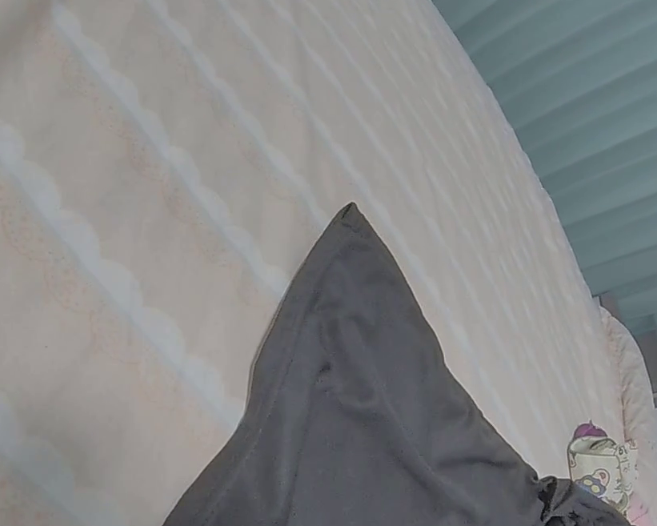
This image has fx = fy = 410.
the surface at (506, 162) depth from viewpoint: 870 mm
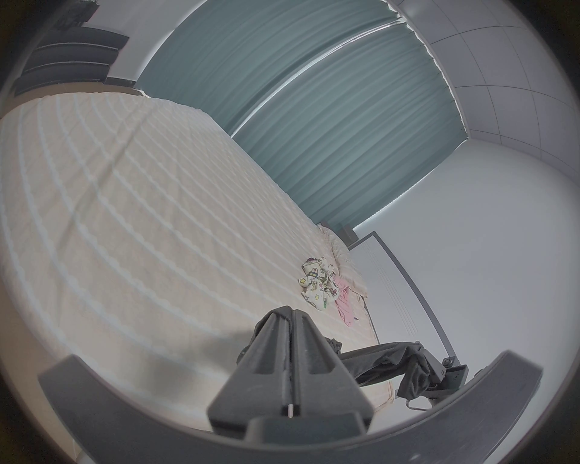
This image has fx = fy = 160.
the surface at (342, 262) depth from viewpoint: 1183 mm
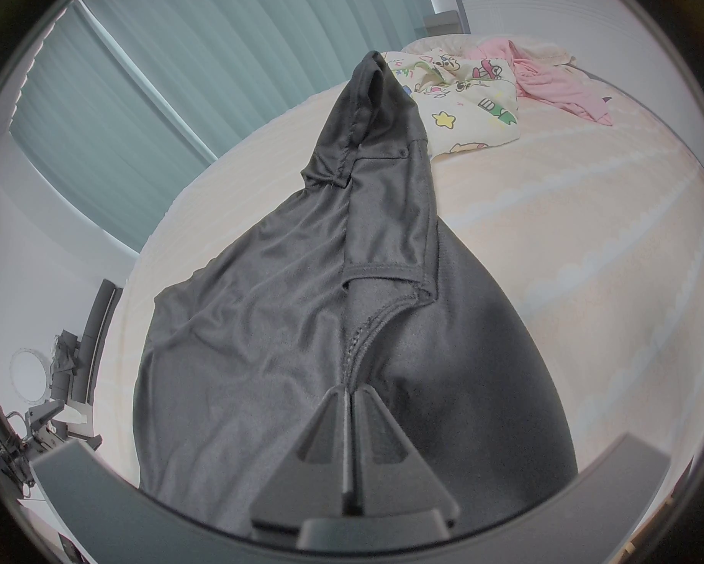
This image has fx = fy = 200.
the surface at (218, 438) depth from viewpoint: 118 mm
